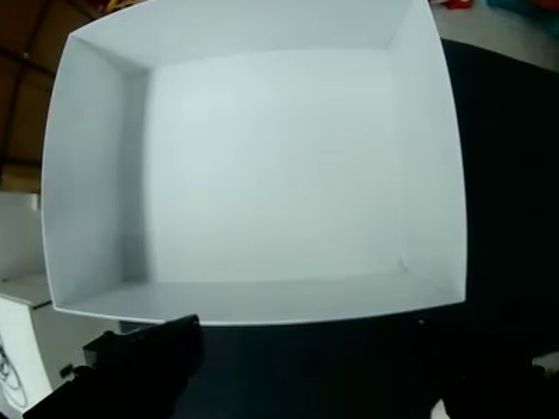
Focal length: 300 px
How far is the white box at <258, 154> from me, looking through this camera? 13.7 in
Point <206, 261> is how far from the camera? 13.8 in
Between point <428, 237> and point <156, 175>, which is nearer the lens? point <428, 237>
Does point <143, 230> lie beyond 6 in of the camera? (yes/no) yes
Please verify whether the lens is less than 20 in from point <137, 138>. (yes/no) yes
